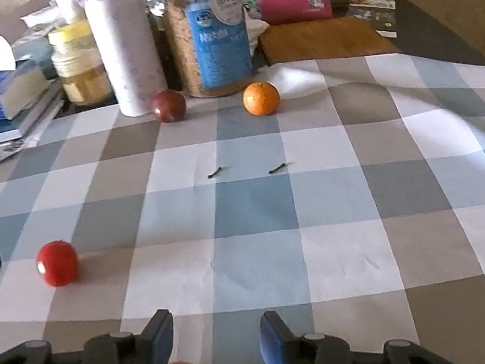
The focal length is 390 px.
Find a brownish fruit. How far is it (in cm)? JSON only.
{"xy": [168, 104], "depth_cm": 41.0}
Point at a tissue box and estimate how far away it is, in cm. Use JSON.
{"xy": [0, 95], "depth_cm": 47.4}
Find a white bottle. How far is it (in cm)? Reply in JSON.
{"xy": [113, 3], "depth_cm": 35.8}
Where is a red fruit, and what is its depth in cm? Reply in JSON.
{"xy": [58, 256], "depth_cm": 27.9}
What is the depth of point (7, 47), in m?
0.48
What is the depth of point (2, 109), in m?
0.48
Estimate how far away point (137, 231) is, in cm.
32.1
